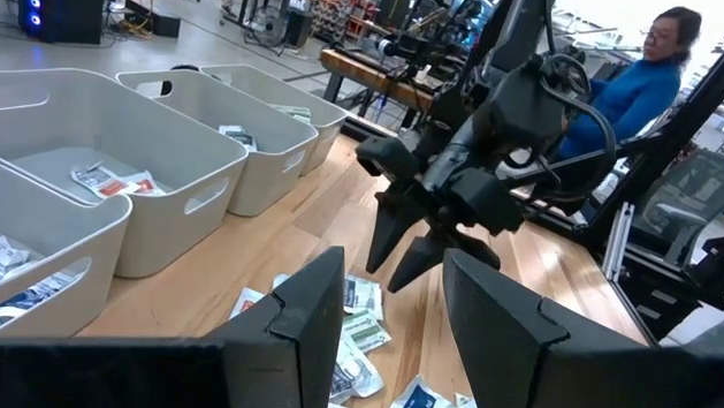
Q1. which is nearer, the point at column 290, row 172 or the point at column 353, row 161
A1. the point at column 290, row 172

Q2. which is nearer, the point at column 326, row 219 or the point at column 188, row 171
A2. the point at column 188, row 171

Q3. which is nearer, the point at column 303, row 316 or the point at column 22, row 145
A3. the point at column 303, row 316

